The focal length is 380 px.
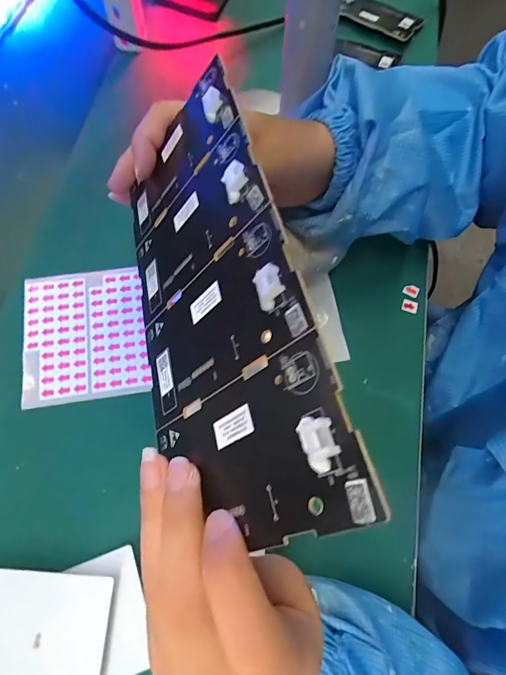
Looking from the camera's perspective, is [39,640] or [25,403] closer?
[39,640]

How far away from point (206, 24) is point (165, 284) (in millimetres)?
395

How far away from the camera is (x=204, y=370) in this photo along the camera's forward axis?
160 mm

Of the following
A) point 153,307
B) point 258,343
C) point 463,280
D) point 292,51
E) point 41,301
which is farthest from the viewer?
point 463,280

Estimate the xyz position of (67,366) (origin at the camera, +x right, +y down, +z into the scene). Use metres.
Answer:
(-0.146, 0.023, 0.292)

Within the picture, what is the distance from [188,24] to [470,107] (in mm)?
327

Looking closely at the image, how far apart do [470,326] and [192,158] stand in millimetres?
222

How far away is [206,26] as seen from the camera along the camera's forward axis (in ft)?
1.398

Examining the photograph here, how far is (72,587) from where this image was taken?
22.5 centimetres

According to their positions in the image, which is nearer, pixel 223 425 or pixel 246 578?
pixel 246 578

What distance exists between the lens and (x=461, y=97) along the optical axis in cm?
29.2

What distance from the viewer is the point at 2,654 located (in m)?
0.213

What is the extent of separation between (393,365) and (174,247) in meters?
0.199

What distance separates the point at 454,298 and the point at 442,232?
886 millimetres

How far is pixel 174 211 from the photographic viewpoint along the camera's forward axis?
20.3 centimetres

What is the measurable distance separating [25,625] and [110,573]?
0.055 metres

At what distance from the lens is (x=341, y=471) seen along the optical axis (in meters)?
0.107

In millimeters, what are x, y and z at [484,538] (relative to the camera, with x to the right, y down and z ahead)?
(144, 126, 241)

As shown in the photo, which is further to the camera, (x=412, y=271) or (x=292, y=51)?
(x=412, y=271)

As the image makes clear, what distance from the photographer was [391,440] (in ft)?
0.942

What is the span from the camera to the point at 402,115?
0.250 m

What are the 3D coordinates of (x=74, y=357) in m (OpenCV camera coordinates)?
(-0.142, 0.016, 0.296)

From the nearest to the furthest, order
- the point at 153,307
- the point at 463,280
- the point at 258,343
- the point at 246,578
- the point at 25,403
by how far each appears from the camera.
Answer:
the point at 246,578, the point at 258,343, the point at 153,307, the point at 25,403, the point at 463,280
